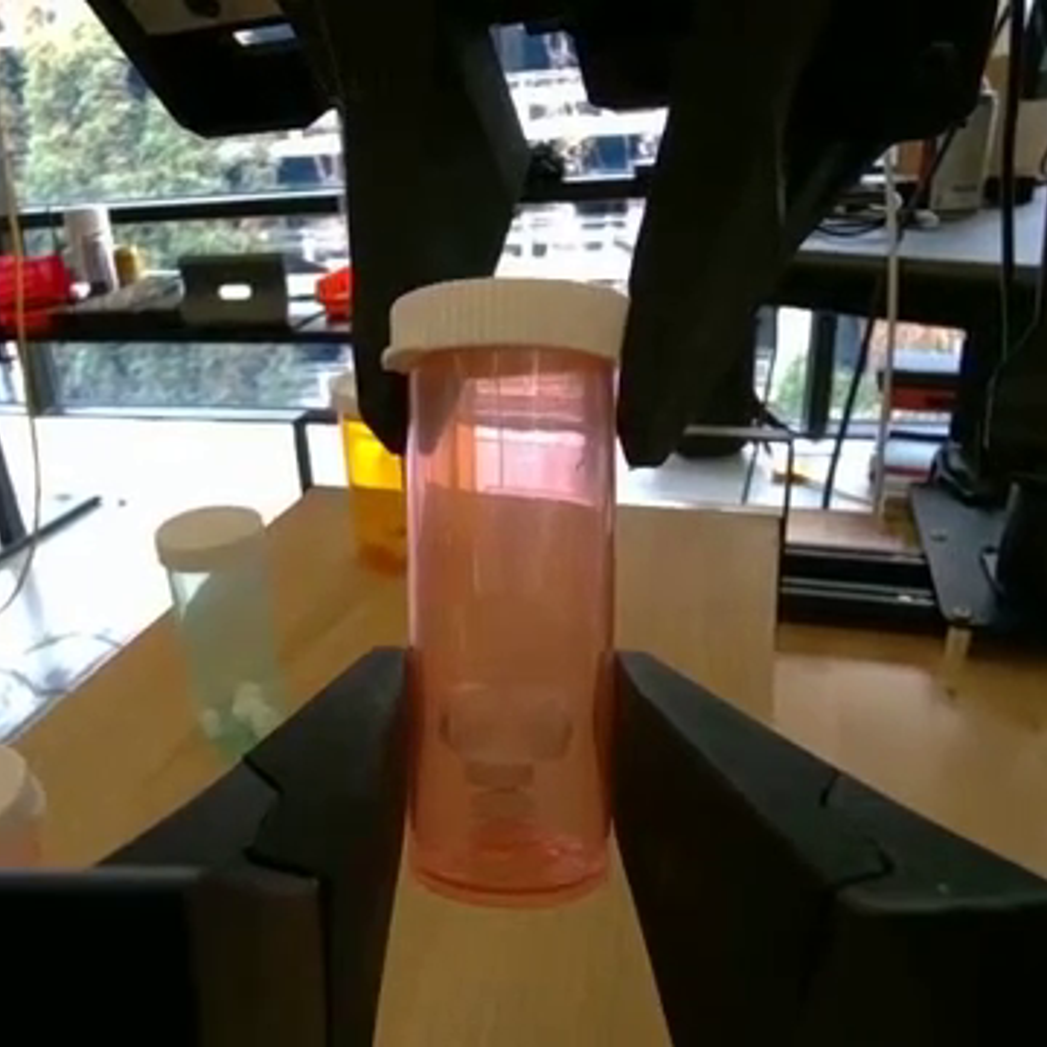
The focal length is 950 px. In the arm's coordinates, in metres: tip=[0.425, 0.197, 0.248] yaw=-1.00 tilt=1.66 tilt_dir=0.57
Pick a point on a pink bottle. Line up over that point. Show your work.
Pink bottle: at (507, 344)
Spot straight below the gripper: (515, 696)
Error right in the picture ~ 0.001 m
Error up in the picture ~ -0.003 m
Picture right, in the arm's axes = (cos(yaw), sin(yaw)) = (cos(-1.00), sin(-1.00)) = (0.540, -0.841)
Picture up, in the arm's axes = (-sin(yaw), cos(yaw)) = (0.841, 0.540)
Move = error right * picture right + error up * picture up = 0.001 * (0.540, -0.841) + (-0.003) * (0.841, 0.540) = (-0.002, -0.002) m
Target = tip + move = (0.425, 0.197) + (-0.002, -0.002) = (0.423, 0.195) m
Length of the move = sqrt((-0.002)**2 + (-0.002)**2) = 0.003 m
Lined up already (within 0.02 m)? 0.003 < 0.02, so yes
